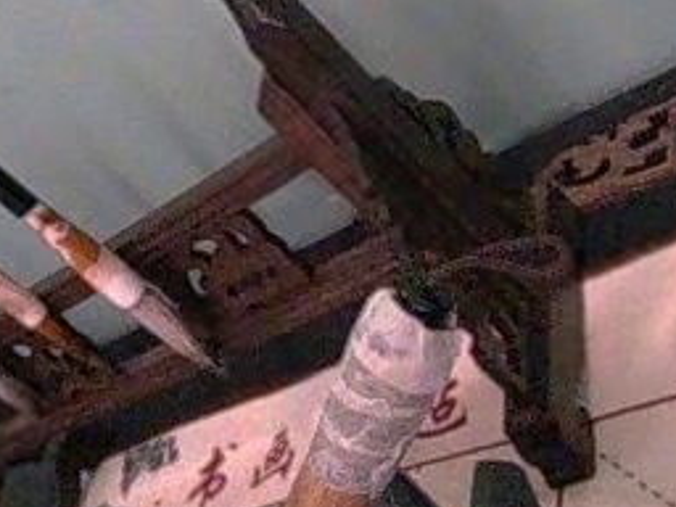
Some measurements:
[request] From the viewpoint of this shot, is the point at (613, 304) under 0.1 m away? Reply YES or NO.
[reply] NO
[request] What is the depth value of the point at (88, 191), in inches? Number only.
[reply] 19.0
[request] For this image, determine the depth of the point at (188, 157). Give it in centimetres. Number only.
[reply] 45.6
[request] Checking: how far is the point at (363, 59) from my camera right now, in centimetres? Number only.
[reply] 39.8
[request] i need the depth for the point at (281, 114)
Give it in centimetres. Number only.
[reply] 27.2
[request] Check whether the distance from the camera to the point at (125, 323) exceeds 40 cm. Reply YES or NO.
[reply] YES
